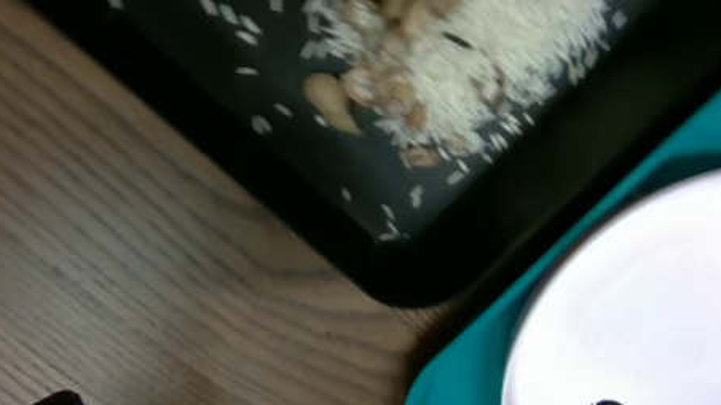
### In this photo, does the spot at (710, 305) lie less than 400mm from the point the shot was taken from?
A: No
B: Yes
B: Yes

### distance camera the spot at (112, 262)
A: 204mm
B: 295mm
A: 204mm

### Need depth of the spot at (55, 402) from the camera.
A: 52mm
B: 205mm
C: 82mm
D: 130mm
C: 82mm

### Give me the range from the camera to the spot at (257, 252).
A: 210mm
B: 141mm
A: 210mm

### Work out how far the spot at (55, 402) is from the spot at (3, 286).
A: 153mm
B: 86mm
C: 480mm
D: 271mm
A: 153mm

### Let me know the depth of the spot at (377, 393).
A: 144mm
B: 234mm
B: 234mm

